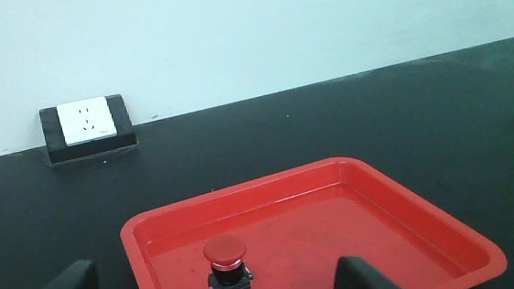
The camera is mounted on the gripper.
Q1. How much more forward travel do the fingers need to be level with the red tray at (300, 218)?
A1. 39.6 cm

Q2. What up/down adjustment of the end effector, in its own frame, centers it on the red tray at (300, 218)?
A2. 18.3 cm down

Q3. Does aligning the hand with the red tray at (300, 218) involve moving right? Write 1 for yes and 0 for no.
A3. 1

